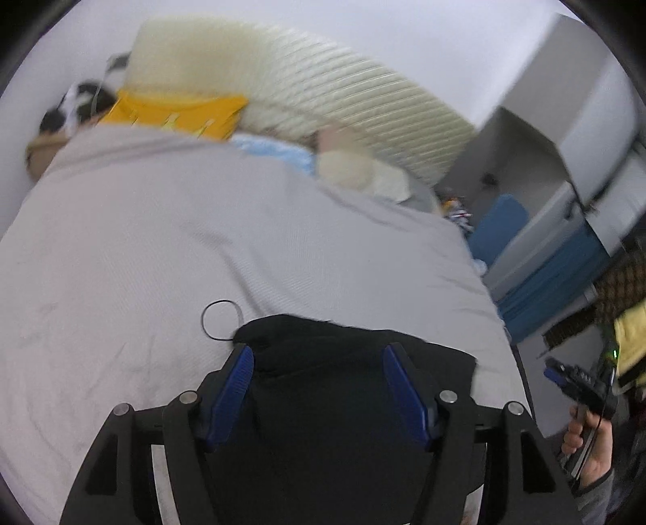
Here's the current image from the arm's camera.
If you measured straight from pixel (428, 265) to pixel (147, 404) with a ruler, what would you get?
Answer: 0.825 metres
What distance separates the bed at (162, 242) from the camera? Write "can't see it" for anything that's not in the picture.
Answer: 0.437 metres
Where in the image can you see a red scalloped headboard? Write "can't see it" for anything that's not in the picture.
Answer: can't see it
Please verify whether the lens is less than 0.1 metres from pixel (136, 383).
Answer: no
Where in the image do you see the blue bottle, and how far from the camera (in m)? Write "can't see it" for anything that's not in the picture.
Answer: can't see it
